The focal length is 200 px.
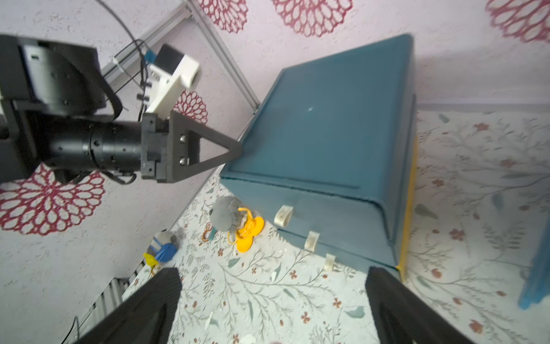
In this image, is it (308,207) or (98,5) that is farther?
(98,5)

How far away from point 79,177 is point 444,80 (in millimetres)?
626

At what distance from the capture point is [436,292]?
0.275 meters

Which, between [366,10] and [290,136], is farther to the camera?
[366,10]

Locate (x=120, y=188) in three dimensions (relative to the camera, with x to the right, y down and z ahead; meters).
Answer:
(-0.460, 0.044, 0.603)

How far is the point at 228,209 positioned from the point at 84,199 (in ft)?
1.395

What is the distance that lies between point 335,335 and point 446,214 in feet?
0.773

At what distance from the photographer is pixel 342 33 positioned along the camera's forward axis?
451 millimetres

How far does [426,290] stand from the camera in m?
0.280

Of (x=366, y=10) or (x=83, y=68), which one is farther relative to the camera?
(x=366, y=10)

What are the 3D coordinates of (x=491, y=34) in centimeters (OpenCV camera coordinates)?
(35.2, -20.8, 32.6)

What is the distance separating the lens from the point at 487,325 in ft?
0.790

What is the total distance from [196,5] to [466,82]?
72.3 centimetres

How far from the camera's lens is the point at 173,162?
210 mm

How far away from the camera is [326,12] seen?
43.5cm

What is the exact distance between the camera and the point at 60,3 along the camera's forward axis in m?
0.439

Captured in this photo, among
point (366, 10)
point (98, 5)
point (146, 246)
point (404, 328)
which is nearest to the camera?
point (404, 328)

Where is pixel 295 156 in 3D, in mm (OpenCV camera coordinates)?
(22, -16, 214)

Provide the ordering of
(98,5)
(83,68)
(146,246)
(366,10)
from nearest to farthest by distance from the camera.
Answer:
(83,68)
(366,10)
(98,5)
(146,246)

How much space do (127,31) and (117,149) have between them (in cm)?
50.6

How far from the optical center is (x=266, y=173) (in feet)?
0.722

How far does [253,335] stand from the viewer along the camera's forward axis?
35.4 cm

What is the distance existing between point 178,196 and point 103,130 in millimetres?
552
